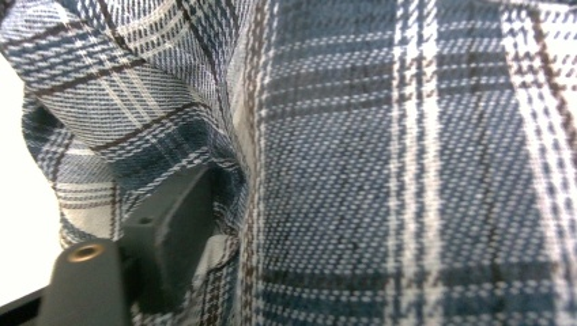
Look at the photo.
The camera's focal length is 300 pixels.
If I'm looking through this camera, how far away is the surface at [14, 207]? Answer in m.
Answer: From the viewpoint of this photo, the surface at [14, 207] is 0.120 m away.
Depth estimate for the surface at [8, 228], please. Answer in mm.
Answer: From the viewpoint of this photo, the surface at [8, 228] is 117 mm away.
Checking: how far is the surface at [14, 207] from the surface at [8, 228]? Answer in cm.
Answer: Measured in 3D, the distance from the surface at [14, 207] to the surface at [8, 228] is 0.9 cm.
